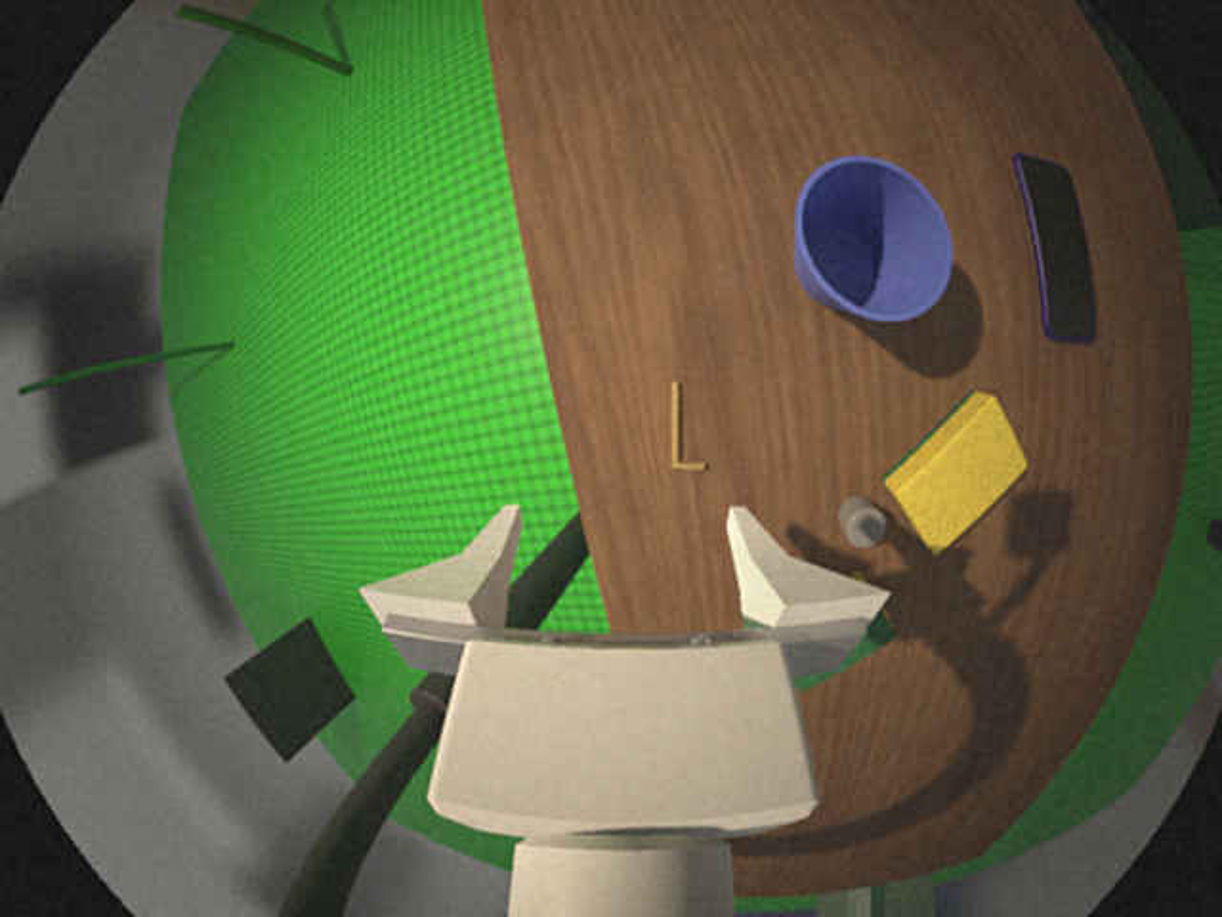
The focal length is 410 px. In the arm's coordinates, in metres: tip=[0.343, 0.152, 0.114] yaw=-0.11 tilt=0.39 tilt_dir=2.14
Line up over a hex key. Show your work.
Hex key: at (676, 432)
Spot straight below the gripper: (675, 434)
Offset right in the image ≈ 0.001 m
Offset up in the image ≈ 0.002 m
Image right, in the arm's axes = (cos(yaw), sin(yaw)) = (cos(-0.11), sin(-0.11)) = (0.994, -0.110)
Image up, in the arm's axes = (-sin(yaw), cos(yaw)) = (0.110, 0.994)
Move = offset right × image right + offset up × image up = 0.001 × (0.994, -0.110) + 0.002 × (0.110, 0.994) = (0.001, 0.002) m
Target = tip + move = (0.343, 0.152) + (0.001, 0.002) = (0.344, 0.154) m
Length of the move = √(0.001² + 0.002²) = 0.002 m
Already lined up (within 0.02 m)? 0.002 < 0.02, so yes
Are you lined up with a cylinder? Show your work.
Cylinder: at (862, 522)
Spot straight below the gripper: (675, 434)
Offset right in the image ≈ 0.129 m
Offset up in the image ≈ -0.042 m
Image right, in the arm's axes = (cos(yaw), sin(yaw)) = (cos(-0.11), sin(-0.11)) = (0.994, -0.110)
Image up, in the arm's axes = (-sin(yaw), cos(yaw)) = (0.110, 0.994)
Move = offset right × image right + offset up × image up = 0.129 × (0.994, -0.110) + (-0.042) × (0.110, 0.994) = (0.124, -0.056) m
Target = tip + move = (0.343, 0.152) + (0.124, -0.056) = (0.467, 0.096) m
Length of the move = √(0.124² + (-0.056)²) = 0.136 m
Lined up (within 0.02 m)? 0.136 ≥ 0.02, so no
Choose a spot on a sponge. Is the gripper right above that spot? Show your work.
Sponge: at (957, 470)
Spot straight below the gripper: (675, 434)
Offset right in the image ≈ 0.190 m
Offset up in the image ≈ -0.001 m
Image right, in the arm's axes = (cos(yaw), sin(yaw)) = (cos(-0.11), sin(-0.11)) = (0.994, -0.110)
Image up, in the arm's axes = (-sin(yaw), cos(yaw)) = (0.110, 0.994)
Move = offset right × image right + offset up × image up = 0.190 × (0.994, -0.110) + (-0.001) × (0.110, 0.994) = (0.189, -0.022) m
Target = tip + move = (0.343, 0.152) + (0.189, -0.022) = (0.532, 0.130) m
Length of the move = √(0.189² + (-0.022)²) = 0.190 m
Lined up (within 0.02 m)? 0.190 ≥ 0.02, so no
